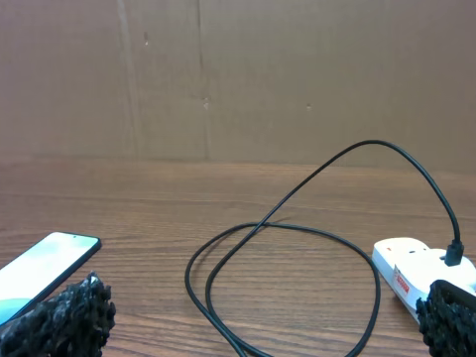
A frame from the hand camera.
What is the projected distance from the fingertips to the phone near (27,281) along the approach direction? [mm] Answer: 188
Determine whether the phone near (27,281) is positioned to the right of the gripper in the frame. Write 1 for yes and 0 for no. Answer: 0
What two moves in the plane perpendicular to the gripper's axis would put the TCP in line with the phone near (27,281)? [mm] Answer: 260 left / 169 down
